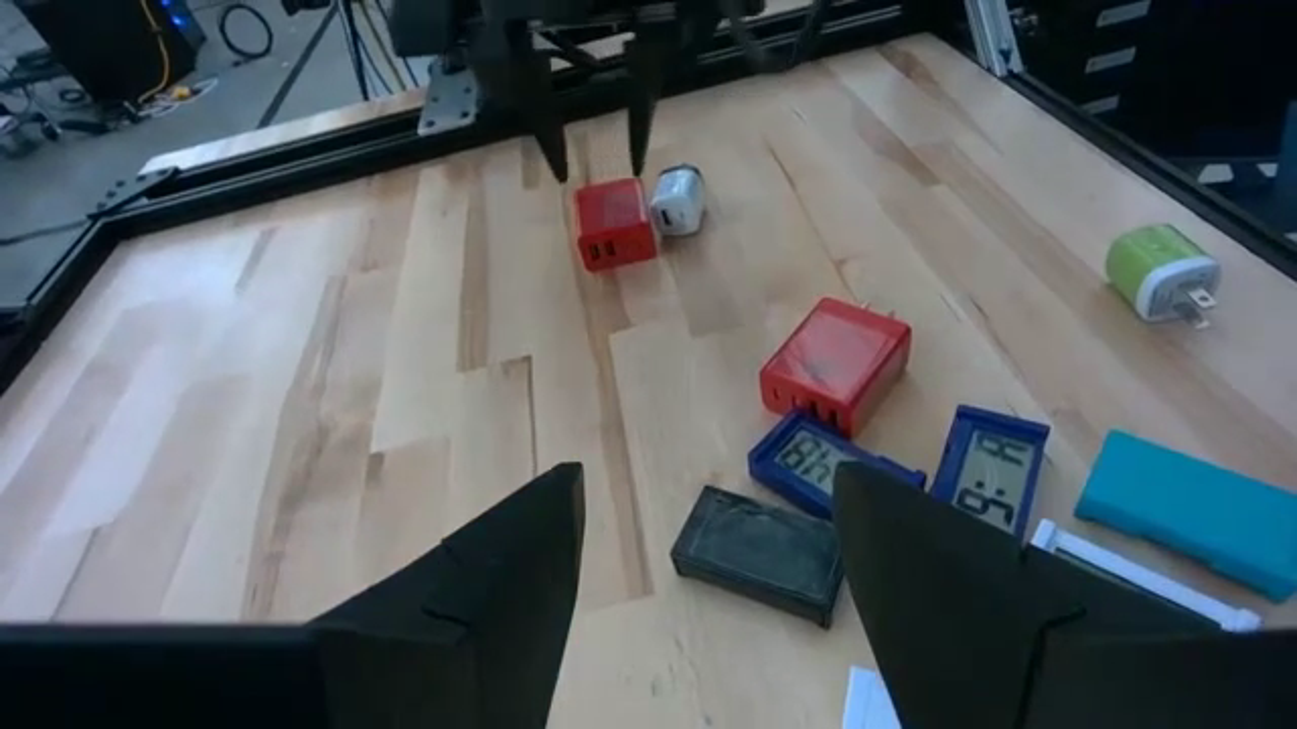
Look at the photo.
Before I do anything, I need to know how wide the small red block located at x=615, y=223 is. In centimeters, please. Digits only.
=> 4.4
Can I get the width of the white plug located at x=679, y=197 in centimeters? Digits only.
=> 3.3
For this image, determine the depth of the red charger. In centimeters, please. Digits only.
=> 28.3
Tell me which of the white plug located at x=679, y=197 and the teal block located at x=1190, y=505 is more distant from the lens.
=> white plug
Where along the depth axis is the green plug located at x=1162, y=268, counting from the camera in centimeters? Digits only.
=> 28.5
